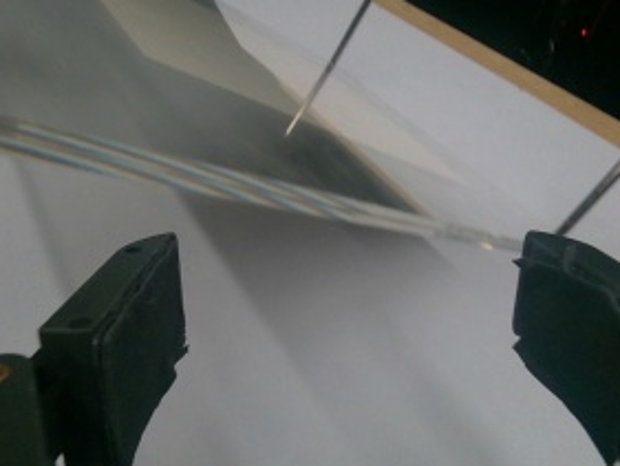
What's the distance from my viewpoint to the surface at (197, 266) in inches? 8.6
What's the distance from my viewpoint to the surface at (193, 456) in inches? 6.3
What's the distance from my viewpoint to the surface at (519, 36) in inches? 61.9
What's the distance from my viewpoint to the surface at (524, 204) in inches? 11.8
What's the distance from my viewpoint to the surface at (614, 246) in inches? 11.1
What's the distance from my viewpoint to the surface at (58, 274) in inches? 8.0
